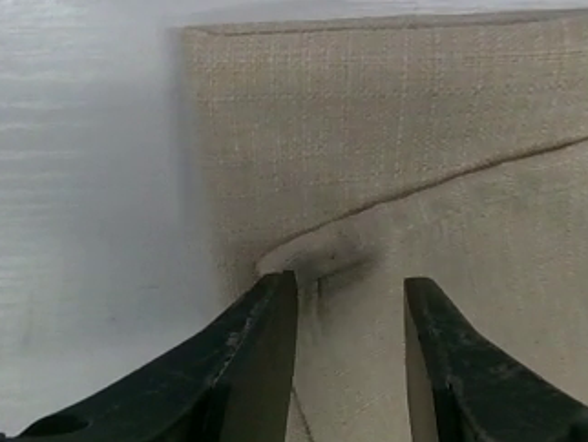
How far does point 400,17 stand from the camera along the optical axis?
15.1cm

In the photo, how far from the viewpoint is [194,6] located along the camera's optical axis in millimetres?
145

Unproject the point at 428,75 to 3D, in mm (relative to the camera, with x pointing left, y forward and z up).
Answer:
(-30, 155, 32)

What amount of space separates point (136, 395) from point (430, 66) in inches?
3.89

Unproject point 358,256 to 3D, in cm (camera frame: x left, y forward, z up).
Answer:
(-1.5, 16.7, -0.8)

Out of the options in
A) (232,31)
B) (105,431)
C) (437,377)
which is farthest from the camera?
(232,31)

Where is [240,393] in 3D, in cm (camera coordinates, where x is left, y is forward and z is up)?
(0.8, 10.6, -2.5)

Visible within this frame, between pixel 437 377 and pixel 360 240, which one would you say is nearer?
pixel 437 377

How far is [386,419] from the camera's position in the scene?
0.597ft

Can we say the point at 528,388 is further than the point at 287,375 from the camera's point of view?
No

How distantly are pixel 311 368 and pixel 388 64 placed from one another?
0.244 ft

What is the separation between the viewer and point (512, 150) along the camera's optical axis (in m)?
0.163

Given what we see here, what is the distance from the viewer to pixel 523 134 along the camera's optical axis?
0.162 meters

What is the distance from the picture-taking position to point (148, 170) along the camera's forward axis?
6.08 inches

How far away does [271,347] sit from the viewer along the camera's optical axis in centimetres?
13.3

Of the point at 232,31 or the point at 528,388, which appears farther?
the point at 232,31

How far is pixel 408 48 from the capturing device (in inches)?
6.01

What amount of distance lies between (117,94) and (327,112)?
0.043 m

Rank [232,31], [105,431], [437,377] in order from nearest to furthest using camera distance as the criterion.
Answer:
1. [105,431]
2. [437,377]
3. [232,31]

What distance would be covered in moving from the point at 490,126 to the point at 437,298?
0.160 feet

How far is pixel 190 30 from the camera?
0.146 meters

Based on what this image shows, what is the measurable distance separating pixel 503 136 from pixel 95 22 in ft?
0.297

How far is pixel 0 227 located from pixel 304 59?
72mm
